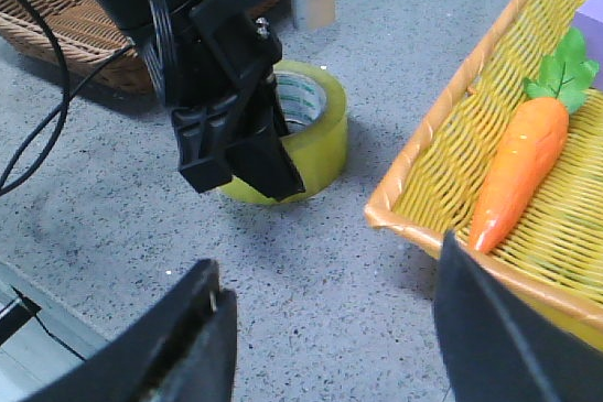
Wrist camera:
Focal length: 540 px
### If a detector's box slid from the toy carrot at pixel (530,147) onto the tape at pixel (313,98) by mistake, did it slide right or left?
left

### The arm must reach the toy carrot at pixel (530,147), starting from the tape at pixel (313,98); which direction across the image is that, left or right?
right

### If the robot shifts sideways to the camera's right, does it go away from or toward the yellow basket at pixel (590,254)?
toward

